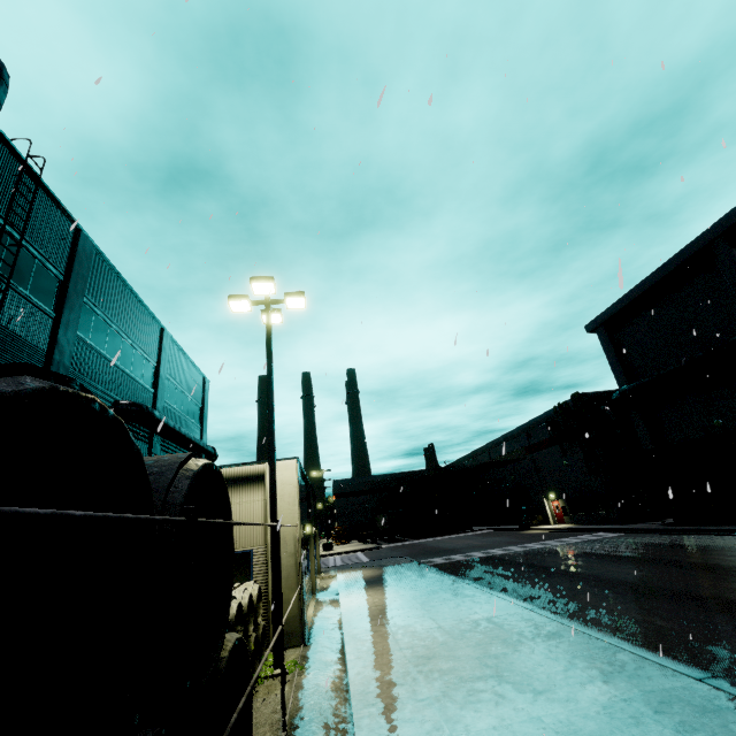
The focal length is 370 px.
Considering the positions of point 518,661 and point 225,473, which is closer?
point 518,661

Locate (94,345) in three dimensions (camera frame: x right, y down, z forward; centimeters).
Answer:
(-1140, -94, 1536)

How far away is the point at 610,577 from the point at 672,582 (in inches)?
83.2

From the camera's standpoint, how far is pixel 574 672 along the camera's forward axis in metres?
6.14

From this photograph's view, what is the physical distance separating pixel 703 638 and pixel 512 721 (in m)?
5.39

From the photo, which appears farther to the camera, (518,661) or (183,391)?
(183,391)

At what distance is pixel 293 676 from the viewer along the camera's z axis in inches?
315

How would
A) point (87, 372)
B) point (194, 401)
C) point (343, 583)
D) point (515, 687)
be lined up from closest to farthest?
point (515, 687) < point (87, 372) < point (343, 583) < point (194, 401)

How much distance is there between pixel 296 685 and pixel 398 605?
584cm

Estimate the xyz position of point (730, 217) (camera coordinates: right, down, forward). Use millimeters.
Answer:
(19626, -8118, 19906)

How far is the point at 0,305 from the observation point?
1059cm

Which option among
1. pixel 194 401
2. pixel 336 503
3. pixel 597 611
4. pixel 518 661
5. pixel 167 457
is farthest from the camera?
pixel 336 503

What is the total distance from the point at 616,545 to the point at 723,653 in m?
16.9

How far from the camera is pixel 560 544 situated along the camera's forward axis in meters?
24.7

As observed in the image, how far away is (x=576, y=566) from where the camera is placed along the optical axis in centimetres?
1653

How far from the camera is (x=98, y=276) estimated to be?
16.0 meters

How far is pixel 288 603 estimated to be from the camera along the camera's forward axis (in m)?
10.4

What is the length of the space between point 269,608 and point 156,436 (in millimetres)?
13341

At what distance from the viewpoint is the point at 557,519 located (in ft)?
125

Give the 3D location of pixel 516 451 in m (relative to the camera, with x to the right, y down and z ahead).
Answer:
(18.32, 10.26, 45.28)

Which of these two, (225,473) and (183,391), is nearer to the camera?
(225,473)

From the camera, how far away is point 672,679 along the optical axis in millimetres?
5516

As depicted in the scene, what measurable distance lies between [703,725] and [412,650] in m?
5.22
